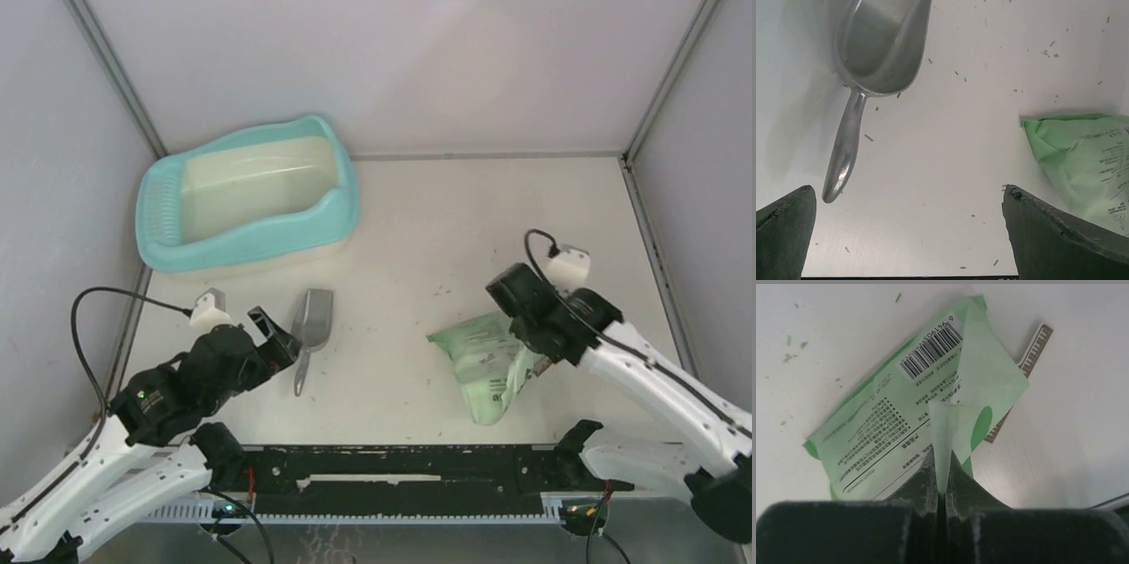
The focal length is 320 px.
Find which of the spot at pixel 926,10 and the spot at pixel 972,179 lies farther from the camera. spot at pixel 972,179
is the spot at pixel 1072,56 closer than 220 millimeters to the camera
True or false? false
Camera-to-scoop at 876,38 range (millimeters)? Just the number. 301
